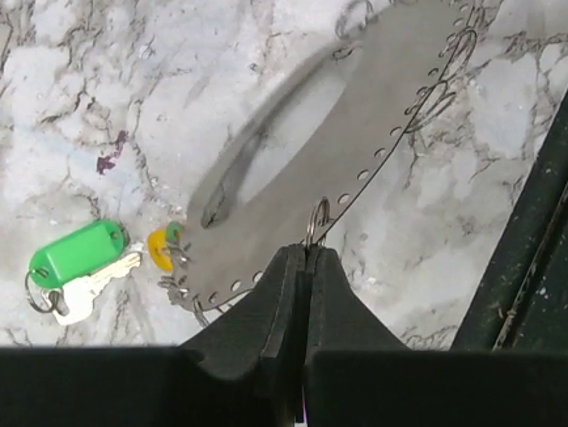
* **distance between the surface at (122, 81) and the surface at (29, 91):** 5 cm.
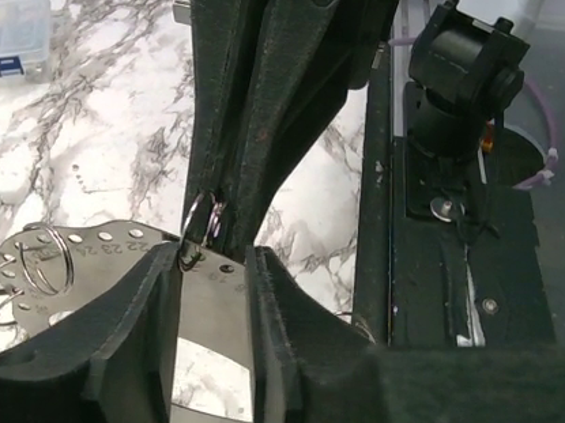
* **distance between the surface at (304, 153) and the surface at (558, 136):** 49 cm.
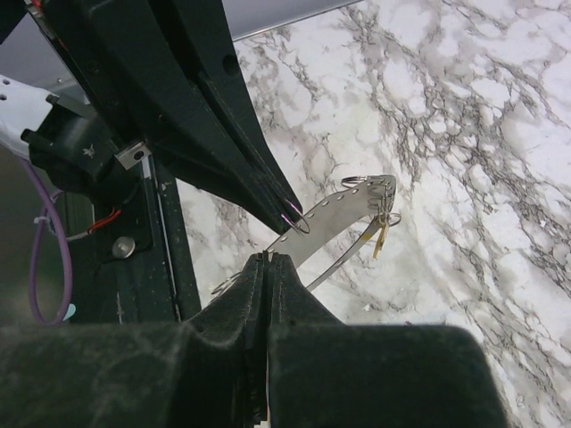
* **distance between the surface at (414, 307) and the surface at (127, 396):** 38 cm.
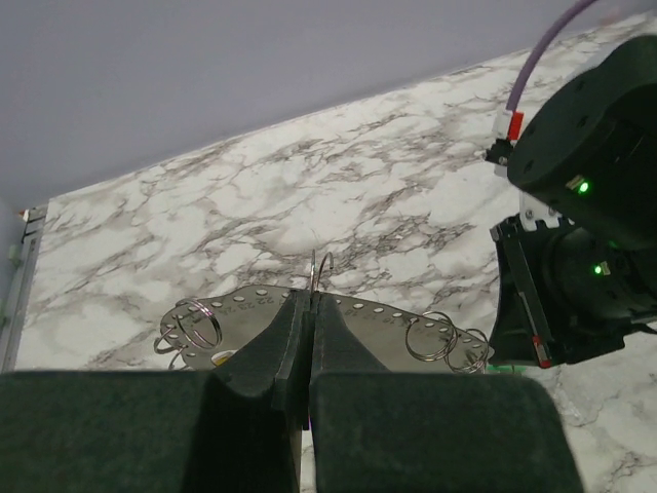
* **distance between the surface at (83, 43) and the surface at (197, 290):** 35 cm.
